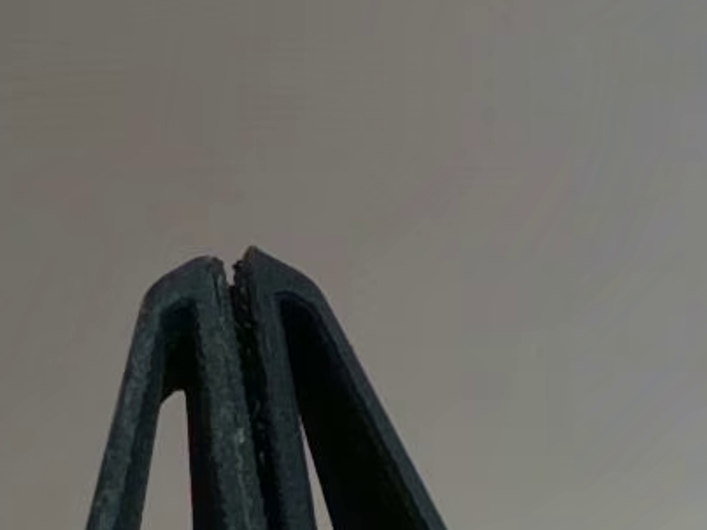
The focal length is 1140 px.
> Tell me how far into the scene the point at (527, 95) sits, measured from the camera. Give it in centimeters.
58.9 centimeters
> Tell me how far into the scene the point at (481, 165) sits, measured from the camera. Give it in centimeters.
61.1 centimeters
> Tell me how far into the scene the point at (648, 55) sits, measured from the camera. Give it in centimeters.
57.9 centimeters
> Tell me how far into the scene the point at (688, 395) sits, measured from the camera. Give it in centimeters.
71.4 centimeters
